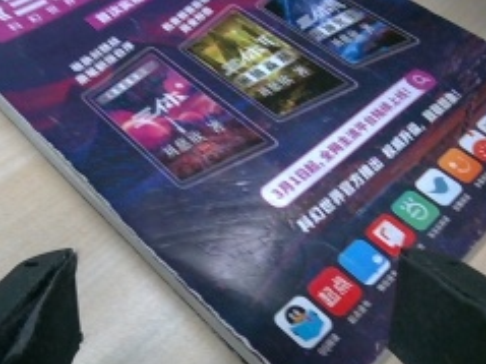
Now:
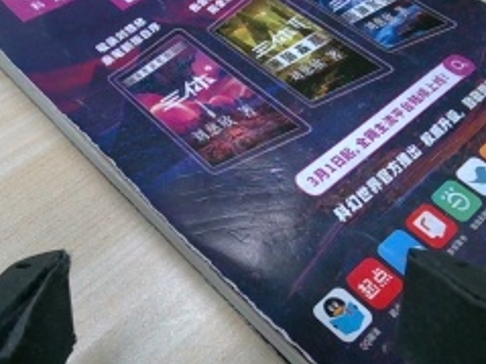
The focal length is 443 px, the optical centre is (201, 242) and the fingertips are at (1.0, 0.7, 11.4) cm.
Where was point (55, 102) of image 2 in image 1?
[31, 121]
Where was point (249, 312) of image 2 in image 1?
[213, 321]
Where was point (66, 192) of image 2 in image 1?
[40, 207]
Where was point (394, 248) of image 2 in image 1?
[354, 257]
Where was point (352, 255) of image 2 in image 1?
[313, 264]
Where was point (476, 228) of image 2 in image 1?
[433, 237]
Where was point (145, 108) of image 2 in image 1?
[117, 125]
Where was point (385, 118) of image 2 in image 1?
[348, 132]
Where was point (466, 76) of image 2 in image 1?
[428, 90]
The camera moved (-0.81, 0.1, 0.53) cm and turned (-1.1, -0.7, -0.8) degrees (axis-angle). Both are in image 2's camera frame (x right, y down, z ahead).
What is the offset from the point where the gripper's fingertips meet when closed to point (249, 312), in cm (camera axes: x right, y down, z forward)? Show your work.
Match in image 1: (213, 321)
Lens distortion: small
Corrected for the turn = (213, 321) rotated by (1.1, 0.7, 0.8) degrees = (217, 312)
Disparity in x = 217 - 249 = -32 px
Pixels from centre = 217 - 201 = 16 px
Depth = (focal length · move right - pixels from centre · move ahead) / disparity = (443 · (-0.81) - 16 · 0.53) / (-32) = (-358.83 - 8.48) / (-32) = -367.31 / (-32) = 11.5 cm
Right of the camera = (x - centre x) · depth / focal length = (249 - 201) · 11.5 / 443 = 1.2 cm
Down from the camera = (y - centre y) · depth / focal length = (312 - 242) · 11.5 / 443 = 1.8 cm
From the fingertips = (right, down, depth) - fingertips = (1.2, 1.8, 11.5) - (1.0, 0.7, 11.4) = (0.2, 1.1, 0.1) cm
If I closed now, would that point be between the fingertips? maybe
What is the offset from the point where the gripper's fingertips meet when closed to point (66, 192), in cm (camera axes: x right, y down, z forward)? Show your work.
Match in image 1: (40, 207)
Lens distortion: small
Corrected for the turn = (40, 207) rotated by (1.1, 0.7, 0.8) degrees = (46, 196)
Disparity in x = 46 - 66 = -20 px
Pixels from centre = 46 - 201 = -155 px
Depth = (focal length · move right - pixels from centre · move ahead) / disparity = (443 · (-0.81) - (-155) · 0.53) / (-20) = (-358.83 - (-82.15)) / (-20) = -276.68 / (-20) = 13.8 cm
Right of the camera = (x - centre x) · depth / focal length = (66 - 201) · 13.8 / 443 = -4.2 cm
Down from the camera = (y - centre y) · depth / focal length = (192 - 242) · 13.8 / 443 = -1.6 cm
From the fingertips = (right, down, depth) - fingertips = (-4.2, -1.6, 13.8) - (1.0, 0.7, 11.4) = (-5.2, -2.3, 2.4) cm
If I closed now, would that point be between the fingertips? no
